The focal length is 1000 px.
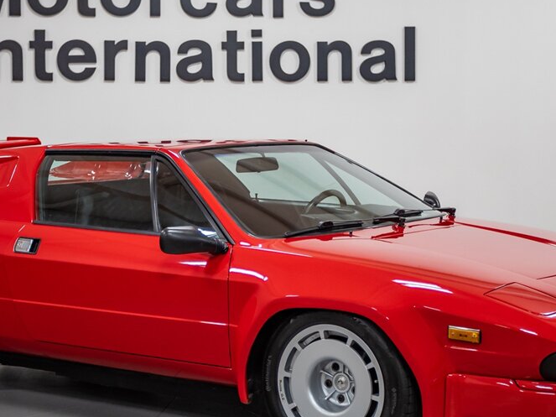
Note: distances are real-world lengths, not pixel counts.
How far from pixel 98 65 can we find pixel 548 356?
5940 mm

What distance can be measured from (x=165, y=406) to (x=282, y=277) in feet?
4.02

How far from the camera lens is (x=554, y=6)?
8.71m

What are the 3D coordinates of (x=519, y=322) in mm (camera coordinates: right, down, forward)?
(800, 379, 3322)

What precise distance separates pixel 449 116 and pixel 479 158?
1.48ft

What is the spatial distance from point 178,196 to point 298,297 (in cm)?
83

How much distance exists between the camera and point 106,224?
433 centimetres

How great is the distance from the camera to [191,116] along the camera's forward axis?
8531 millimetres

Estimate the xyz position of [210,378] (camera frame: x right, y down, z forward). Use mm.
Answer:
(-280, 702, 4078)

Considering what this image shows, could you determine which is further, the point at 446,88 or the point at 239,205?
the point at 446,88

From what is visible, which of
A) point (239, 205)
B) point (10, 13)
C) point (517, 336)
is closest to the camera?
point (517, 336)

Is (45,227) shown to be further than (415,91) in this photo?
No

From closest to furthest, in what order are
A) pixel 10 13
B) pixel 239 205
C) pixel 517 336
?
pixel 517 336
pixel 239 205
pixel 10 13

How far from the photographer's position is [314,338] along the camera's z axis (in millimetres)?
3744

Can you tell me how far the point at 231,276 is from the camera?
3880 mm

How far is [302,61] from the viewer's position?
854cm

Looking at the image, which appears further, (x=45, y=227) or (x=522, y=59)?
(x=522, y=59)

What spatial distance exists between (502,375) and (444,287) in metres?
0.35

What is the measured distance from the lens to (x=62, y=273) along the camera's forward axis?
14.2 ft

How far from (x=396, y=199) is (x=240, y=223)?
954mm

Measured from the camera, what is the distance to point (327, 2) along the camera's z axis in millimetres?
8549

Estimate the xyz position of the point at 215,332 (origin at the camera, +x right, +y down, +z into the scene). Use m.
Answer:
(-0.25, 0.49, 3.94)

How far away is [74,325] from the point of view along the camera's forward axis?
4331mm
